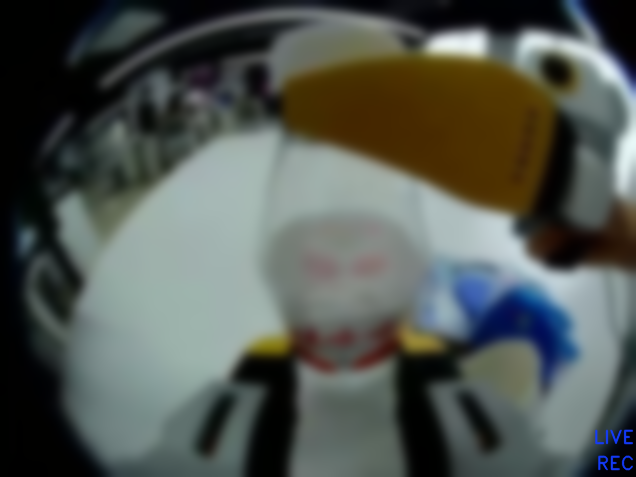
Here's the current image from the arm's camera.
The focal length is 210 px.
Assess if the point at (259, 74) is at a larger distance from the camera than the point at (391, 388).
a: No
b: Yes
b
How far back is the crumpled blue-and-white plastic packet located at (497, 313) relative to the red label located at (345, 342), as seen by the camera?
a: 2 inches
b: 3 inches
b
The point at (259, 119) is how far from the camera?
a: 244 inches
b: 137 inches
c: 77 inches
c
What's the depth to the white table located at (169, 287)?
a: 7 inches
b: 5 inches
a
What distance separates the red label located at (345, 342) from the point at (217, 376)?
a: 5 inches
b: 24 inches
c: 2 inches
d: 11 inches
a
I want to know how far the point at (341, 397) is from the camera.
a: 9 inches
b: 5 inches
b
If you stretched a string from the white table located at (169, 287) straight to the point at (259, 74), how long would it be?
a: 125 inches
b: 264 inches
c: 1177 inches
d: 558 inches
a
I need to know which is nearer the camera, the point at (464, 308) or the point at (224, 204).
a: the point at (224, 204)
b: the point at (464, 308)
b
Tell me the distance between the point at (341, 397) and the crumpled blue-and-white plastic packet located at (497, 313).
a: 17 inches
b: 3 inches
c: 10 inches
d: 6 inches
d
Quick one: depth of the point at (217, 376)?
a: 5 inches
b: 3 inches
a
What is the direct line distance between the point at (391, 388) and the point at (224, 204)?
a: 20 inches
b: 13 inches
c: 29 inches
b
